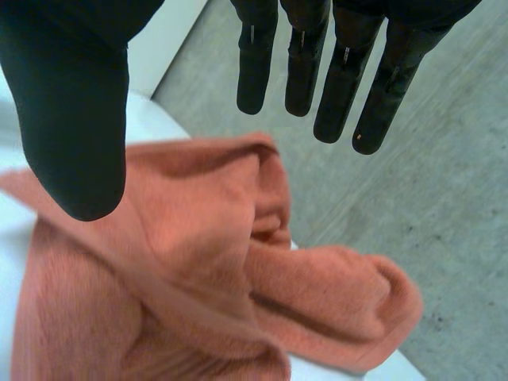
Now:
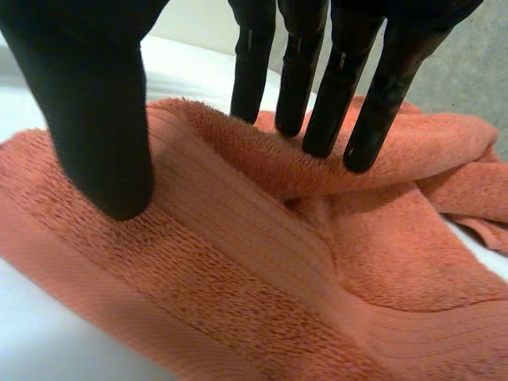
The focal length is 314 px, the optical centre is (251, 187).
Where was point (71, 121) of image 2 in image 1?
on the gripper
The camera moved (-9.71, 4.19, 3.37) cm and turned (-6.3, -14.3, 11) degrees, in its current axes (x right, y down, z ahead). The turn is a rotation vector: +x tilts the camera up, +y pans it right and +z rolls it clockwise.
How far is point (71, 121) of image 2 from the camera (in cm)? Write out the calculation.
In image 1: it moves with the camera, so can't triangulate
Depth by eye: about 6.5 cm
